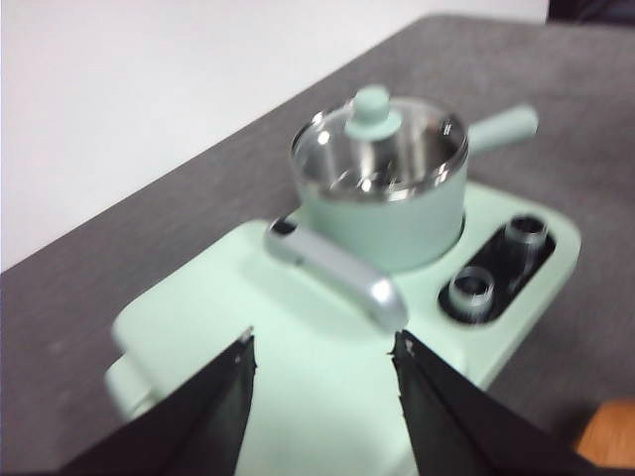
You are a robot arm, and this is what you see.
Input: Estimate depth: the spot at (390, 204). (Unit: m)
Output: ~0.351 m
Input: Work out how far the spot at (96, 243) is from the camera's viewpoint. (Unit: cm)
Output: ~62.2 cm
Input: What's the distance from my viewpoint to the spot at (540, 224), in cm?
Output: ~39.1 cm
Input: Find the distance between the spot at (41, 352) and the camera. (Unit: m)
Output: ~0.492 m
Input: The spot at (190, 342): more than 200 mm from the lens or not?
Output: yes
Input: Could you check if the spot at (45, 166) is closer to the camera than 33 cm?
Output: no
